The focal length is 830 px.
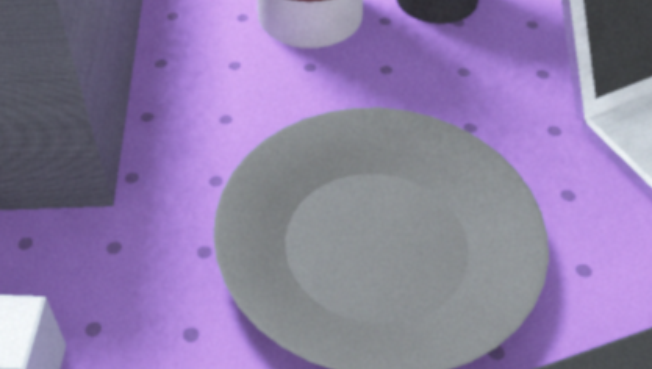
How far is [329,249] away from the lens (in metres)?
0.461

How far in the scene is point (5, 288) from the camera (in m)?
0.445

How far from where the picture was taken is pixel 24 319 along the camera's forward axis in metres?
0.379

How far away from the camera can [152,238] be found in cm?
46.8

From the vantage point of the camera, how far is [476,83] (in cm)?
55.3

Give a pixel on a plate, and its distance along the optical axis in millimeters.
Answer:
(380, 243), 465 millimeters

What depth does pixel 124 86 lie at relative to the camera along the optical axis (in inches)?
20.66

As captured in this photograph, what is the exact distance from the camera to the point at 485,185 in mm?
479

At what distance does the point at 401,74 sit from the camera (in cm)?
55.8
